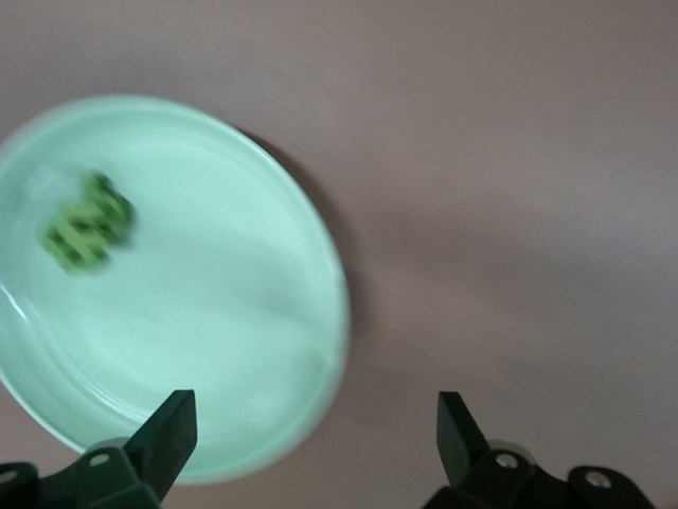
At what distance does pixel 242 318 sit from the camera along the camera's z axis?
0.23 m

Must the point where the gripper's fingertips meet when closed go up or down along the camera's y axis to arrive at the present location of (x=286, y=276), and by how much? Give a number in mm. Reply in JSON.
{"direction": "up", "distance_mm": 53}

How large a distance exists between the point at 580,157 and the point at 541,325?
86mm

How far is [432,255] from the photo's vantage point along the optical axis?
8.34 inches

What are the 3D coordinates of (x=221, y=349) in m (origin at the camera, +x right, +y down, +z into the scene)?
(-0.068, 0.051, 0.231)

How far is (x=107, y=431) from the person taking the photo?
0.24 m

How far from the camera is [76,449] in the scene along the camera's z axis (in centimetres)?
22.7

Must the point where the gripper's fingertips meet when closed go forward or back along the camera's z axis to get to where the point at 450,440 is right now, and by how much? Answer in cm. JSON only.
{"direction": "back", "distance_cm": 3.3}

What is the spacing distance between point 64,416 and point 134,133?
0.16 meters

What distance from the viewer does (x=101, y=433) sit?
9.24 inches

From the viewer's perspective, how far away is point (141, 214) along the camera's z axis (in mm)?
219

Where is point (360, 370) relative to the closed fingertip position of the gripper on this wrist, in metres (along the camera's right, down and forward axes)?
(0.021, 0.000, 0.066)

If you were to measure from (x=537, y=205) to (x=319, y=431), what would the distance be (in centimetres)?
17.3

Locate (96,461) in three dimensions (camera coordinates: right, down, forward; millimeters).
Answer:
(-62, 51, 102)

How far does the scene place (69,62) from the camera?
0.685 ft

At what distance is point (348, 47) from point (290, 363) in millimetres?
163

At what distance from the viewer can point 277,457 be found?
247 mm

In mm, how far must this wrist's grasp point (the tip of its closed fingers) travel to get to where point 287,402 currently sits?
61

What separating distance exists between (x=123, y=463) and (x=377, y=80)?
0.595 ft

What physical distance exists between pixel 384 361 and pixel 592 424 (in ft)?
0.39

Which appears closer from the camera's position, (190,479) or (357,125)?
(357,125)

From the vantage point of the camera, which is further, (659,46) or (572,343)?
(572,343)

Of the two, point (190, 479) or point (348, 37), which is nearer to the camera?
point (348, 37)

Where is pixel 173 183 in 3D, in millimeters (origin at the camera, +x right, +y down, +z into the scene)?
(-88, -39, 213)

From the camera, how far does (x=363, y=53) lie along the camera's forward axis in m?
0.19
